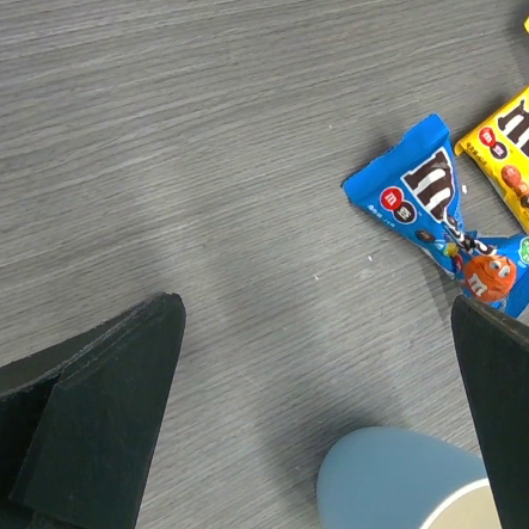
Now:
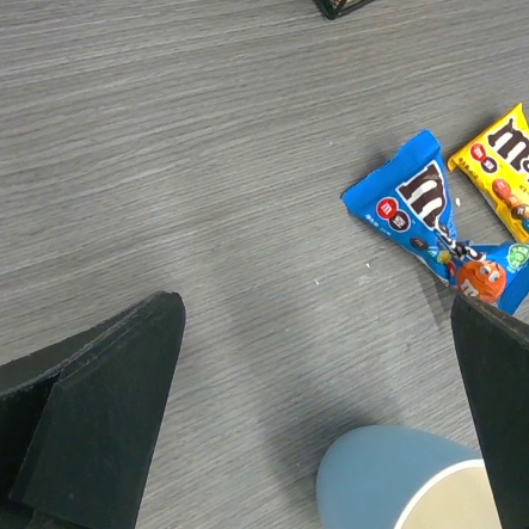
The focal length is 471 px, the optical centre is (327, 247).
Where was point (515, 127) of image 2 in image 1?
[526, 109]
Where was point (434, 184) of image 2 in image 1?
[442, 173]
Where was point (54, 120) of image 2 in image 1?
[25, 103]
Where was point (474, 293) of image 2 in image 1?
[482, 288]
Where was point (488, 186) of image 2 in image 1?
[497, 173]
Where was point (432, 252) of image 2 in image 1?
[439, 245]
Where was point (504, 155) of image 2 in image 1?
[514, 140]
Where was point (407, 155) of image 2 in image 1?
[413, 142]
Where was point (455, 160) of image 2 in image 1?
[463, 145]
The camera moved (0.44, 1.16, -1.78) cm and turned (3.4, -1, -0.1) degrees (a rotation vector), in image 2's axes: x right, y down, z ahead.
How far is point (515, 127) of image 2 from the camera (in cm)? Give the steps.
Match in image 1: (526, 109)
Lens distortion: small
With the camera's turn undone = (526, 109) rotated by (-3.4, 1, 0.1) degrees = (533, 138)
Shift in x = 533 - 515 = 18 px
Pixels from centre = 533 - 327 = 206 px
Depth = (focal length * move right - pixels from centre * move ahead) / shift = (471 * 0.44 - 206 * (-1.78)) / 18 = (207.24 - (-366.68)) / 18 = 573.92 / 18 = 31.9 cm
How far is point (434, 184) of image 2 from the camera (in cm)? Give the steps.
Match in image 1: (442, 173)
Lens distortion: small
With the camera's turn undone = (442, 173) rotated by (-3.4, 1, 0.1) degrees = (450, 201)
Shift in y = 201 - 184 = 17 px
Pixels from centre = 201 - 247 = -46 px
Depth = (focal length * move down - pixels from centre * move ahead) / shift = (471 * 1.16 - (-46) * (-1.78)) / 17 = (546.36 - 81.88) / 17 = 464.48 / 17 = 27.3 cm
